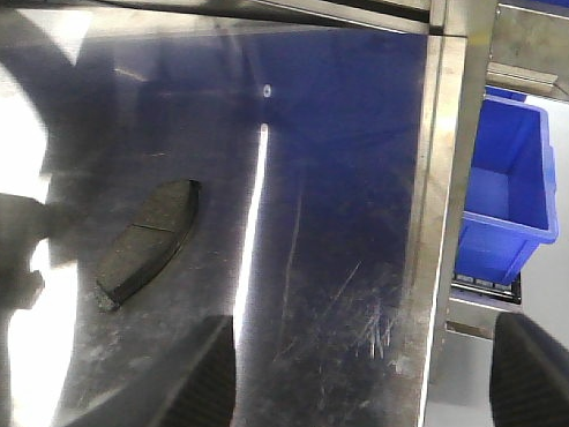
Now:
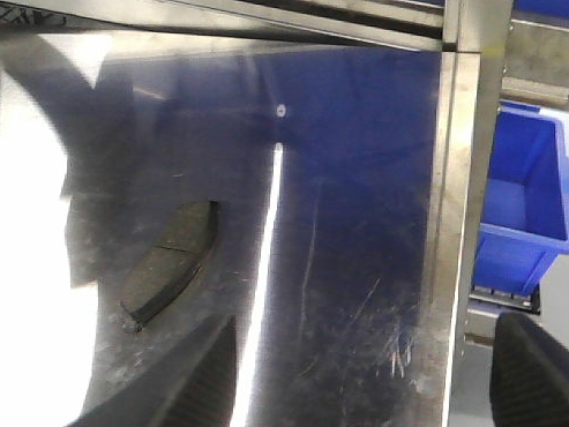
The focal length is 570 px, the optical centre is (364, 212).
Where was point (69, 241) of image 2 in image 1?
[47, 219]
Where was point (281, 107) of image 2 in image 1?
[266, 88]
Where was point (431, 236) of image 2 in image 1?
[414, 218]
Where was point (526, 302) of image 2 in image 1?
[507, 291]
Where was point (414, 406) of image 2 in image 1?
[393, 387]
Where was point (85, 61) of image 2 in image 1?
[66, 38]
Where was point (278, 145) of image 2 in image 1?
[263, 126]
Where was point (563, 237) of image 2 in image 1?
[545, 226]
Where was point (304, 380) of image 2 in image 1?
[283, 360]
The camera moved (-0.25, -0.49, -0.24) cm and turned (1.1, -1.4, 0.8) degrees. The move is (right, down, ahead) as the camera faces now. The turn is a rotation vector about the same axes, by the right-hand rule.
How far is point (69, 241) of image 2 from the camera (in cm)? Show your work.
In image 1: (47, 219)
Lens distortion: small
Without the rotation = (47, 219) rotated by (-1.1, 1.4, -0.8) degrees = (65, 234)
Parallax in y = 234 - 241 = -7 px, too small to triangulate
Depth by eye ≈ 42.1 cm
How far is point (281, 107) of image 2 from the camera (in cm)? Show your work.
In image 1: (266, 88)
Lens distortion: small
Without the rotation = (266, 88) rotated by (-1.1, 1.4, -0.8) degrees = (279, 101)
Parallax in y = 101 - 107 = -6 px, too small to triangulate
Depth by eye ≈ 52.9 cm
